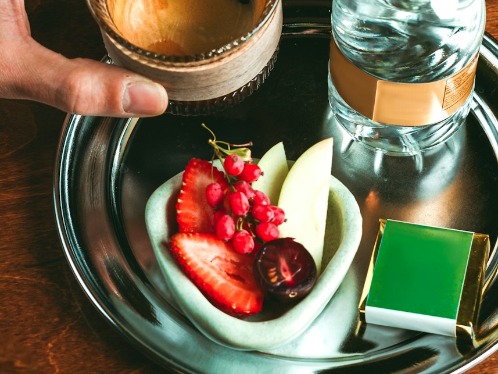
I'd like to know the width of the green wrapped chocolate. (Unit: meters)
around 0.042 m
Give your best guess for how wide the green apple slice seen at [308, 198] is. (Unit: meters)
around 0.019 m
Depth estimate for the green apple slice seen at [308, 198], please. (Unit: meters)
around 0.515 m
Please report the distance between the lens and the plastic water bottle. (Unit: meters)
around 0.531 m
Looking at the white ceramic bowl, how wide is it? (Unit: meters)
around 0.072 m
